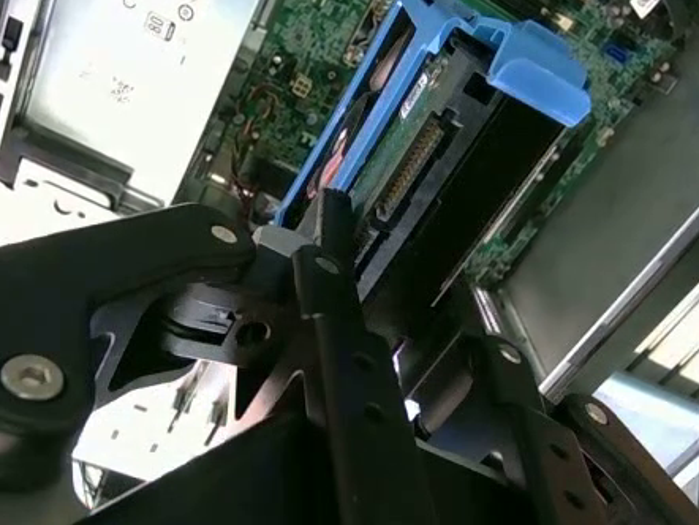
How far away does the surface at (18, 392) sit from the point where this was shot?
6.5 centimetres.
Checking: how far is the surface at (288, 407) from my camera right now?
The camera is 9.3 centimetres from the surface at (288, 407).
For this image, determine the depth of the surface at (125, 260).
9.2 centimetres, roughly.
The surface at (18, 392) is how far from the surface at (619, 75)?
Straight line: 44.4 centimetres.
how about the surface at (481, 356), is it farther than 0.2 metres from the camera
No
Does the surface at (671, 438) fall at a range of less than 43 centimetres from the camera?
No
